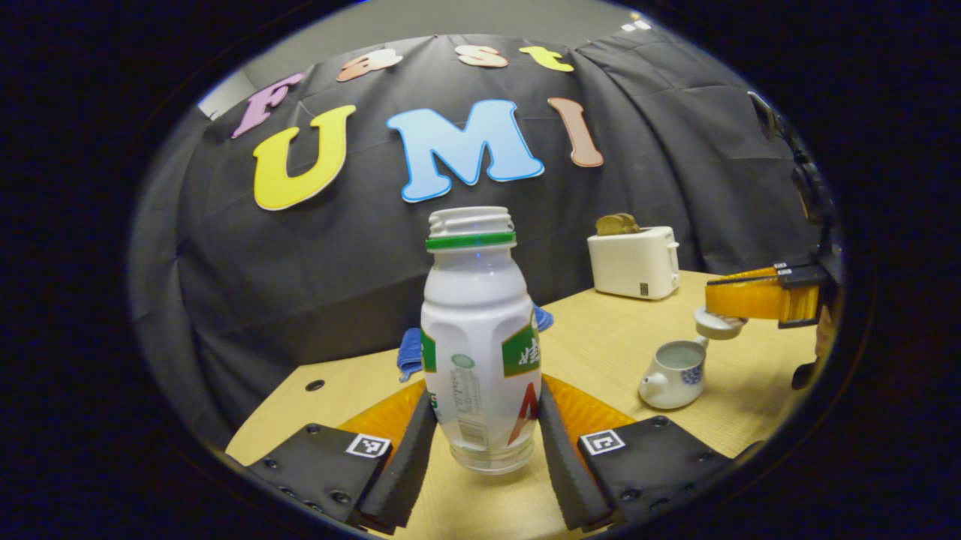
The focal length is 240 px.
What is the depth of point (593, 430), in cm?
7.1
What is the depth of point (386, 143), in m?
0.507
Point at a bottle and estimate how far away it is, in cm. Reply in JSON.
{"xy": [478, 323], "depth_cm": 8.6}
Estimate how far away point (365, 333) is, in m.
0.529
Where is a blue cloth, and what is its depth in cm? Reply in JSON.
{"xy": [408, 355], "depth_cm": 45.2}
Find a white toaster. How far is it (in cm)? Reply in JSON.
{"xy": [635, 271], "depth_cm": 48.4}
